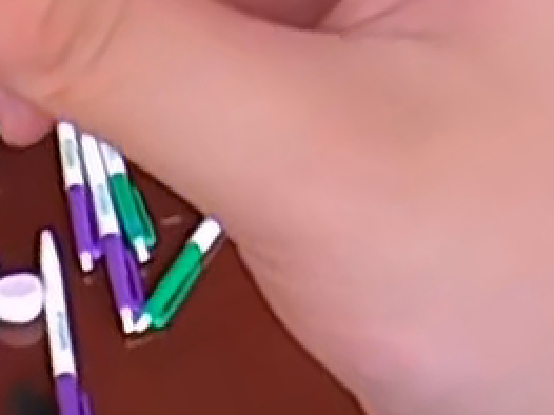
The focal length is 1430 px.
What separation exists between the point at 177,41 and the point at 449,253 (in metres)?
0.036

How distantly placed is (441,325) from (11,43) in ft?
0.178

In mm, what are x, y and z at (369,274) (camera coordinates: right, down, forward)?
(10, 7, 151)

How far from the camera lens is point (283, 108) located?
0.482 ft

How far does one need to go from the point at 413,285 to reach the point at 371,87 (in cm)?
2.1

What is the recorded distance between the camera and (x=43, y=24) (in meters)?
0.145

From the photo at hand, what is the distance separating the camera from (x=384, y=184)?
14.6 centimetres

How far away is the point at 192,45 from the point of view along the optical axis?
147 millimetres

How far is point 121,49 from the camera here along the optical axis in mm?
147

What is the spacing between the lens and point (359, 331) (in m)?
0.155

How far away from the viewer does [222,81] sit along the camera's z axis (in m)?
0.147

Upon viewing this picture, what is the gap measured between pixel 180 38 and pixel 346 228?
2.6 centimetres

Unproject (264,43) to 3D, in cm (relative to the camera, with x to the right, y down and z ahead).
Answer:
(-0.1, -1.7, 14.8)

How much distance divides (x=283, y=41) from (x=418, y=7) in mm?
19

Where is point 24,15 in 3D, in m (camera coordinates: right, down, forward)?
(-0.026, -0.019, 0.145)

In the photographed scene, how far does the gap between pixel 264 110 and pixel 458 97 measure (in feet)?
0.071

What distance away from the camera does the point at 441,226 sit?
0.493 feet

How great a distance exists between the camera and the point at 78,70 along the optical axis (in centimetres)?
14.8
